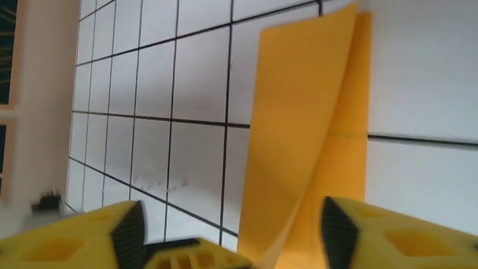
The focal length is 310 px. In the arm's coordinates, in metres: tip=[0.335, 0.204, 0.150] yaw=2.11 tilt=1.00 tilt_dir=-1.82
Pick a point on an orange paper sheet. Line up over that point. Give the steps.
Orange paper sheet: at (309, 124)
Going straight down, the gripper lands at: (404, 183)
Error right in the image ≈ -0.062 m
Error up in the image ≈ 0.042 m
Image right, in the arm's axes = (cos(yaw), sin(yaw)) = (cos(2.11), sin(2.11)) = (-0.513, 0.858)
Image up, in the arm's axes = (-sin(yaw), cos(yaw)) = (-0.858, -0.513)
Move = error right × image right + error up × image up = -0.062 × (-0.513, 0.858) + 0.042 × (-0.858, -0.513) = (-0.004, -0.075) m
Goal = tip + move = (0.335, 0.204) + (-0.004, -0.075) = (0.331, 0.129) m
Distance to move = √((-0.004)² + (-0.075)²) = 0.075 m
Lined up before moving (within 0.02 m)? 0.075 ≥ 0.02, so no
